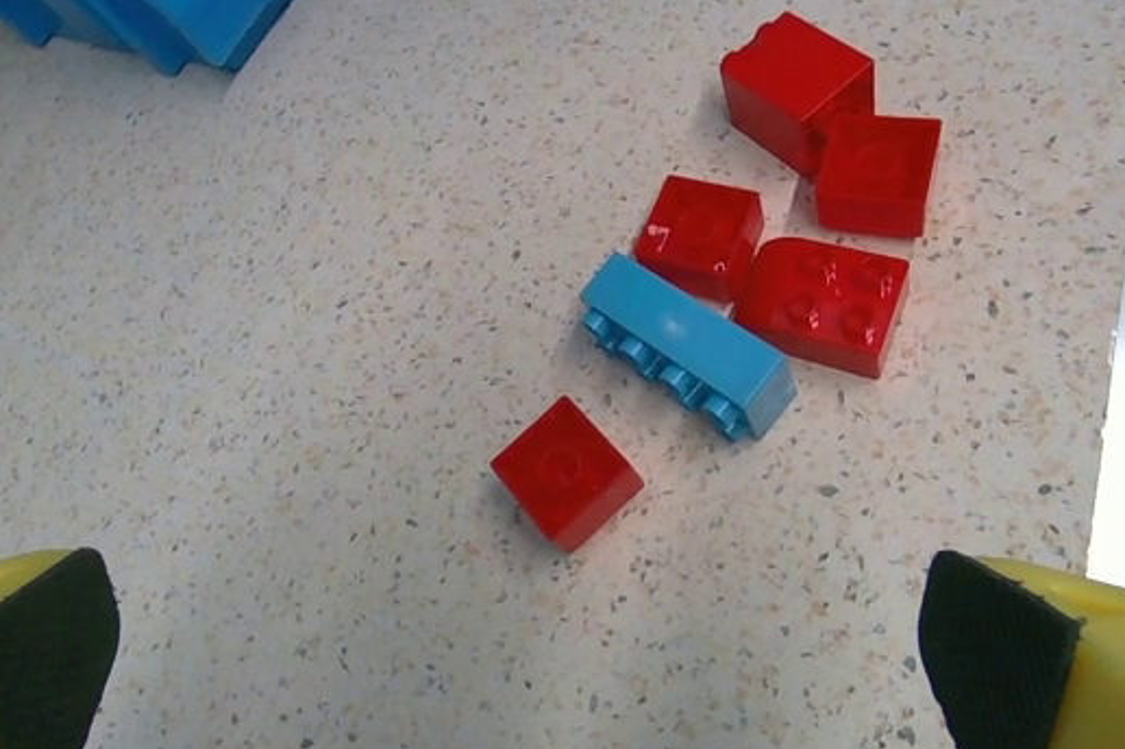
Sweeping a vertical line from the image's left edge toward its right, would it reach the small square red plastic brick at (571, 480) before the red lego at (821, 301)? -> yes
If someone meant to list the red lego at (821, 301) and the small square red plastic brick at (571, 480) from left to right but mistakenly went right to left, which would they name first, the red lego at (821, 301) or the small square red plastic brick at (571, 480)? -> the red lego
